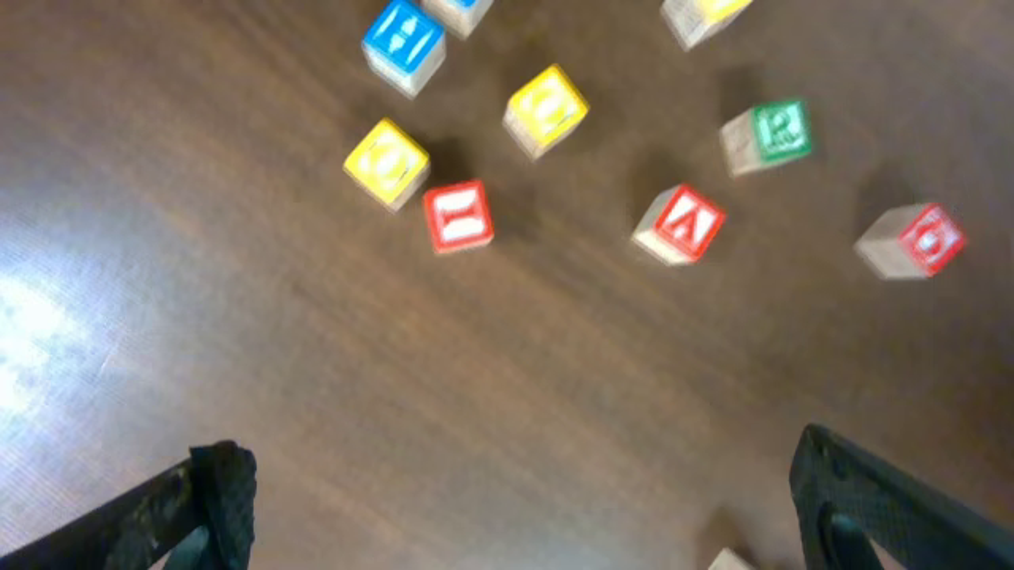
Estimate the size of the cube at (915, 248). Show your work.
True size ≈ 4.2 cm
Endpoints: (885, 214), (937, 272)
Apparent size = sqrt((937 - 885)^2 + (272 - 214)^2) = 78 px
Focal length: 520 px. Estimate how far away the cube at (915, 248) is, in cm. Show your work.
Depth = focal length * true size / apparent size = 520 * 4.2 / 78 = 28.0 cm
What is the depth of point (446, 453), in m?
0.288
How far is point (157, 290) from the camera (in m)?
0.274
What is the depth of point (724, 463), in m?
0.302
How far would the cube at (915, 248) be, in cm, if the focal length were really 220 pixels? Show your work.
Depth = focal length * true size / apparent size = 220 * 4.2 / 78 = 11.8 cm
